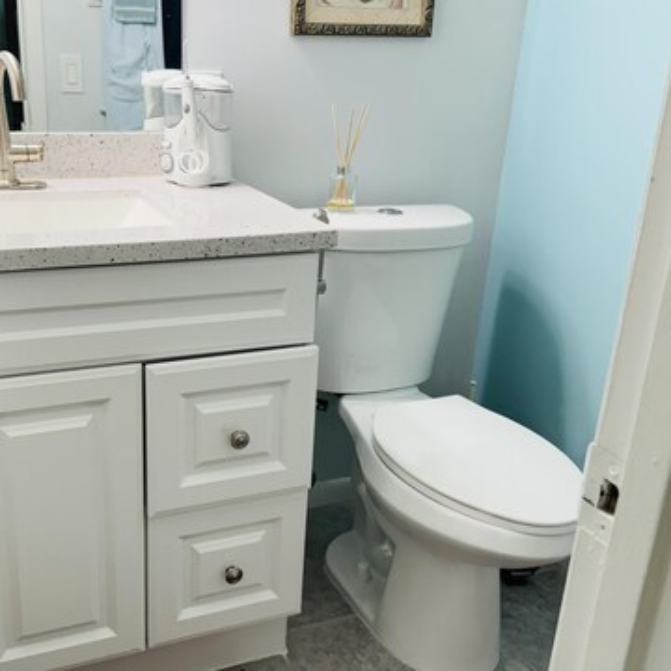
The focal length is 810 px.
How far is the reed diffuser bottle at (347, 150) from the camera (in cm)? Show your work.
Edges: (353, 108), (347, 209)
Real size ≈ 23.2 cm
Apparent size = sqrt((353 - 347)^2 + (209 - 108)^2) = 101 px
Depth = focal length * real size / apparent size = 810 * 23.2 / 101 = 186.1 cm
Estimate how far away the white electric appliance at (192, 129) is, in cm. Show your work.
Edges: (196, 71), (195, 187)
Real size ≈ 22.9 cm
Apparent size = sqrt((196 - 195)^2 + (187 - 71)^2) = 116 px
Depth = focal length * real size / apparent size = 810 * 22.9 / 116 = 159.9 cm
